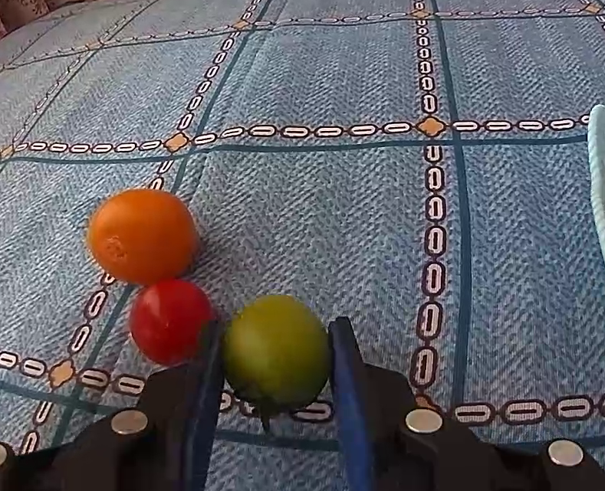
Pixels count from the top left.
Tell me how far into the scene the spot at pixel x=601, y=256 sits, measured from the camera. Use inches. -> 5.8 inches
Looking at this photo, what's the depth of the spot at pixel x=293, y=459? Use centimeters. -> 13.0 centimeters
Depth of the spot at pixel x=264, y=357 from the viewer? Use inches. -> 4.3 inches
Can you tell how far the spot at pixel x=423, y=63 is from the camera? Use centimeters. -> 24.0 centimeters
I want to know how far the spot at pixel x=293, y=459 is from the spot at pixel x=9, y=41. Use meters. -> 0.536 meters
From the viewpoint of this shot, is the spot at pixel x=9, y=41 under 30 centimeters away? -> no
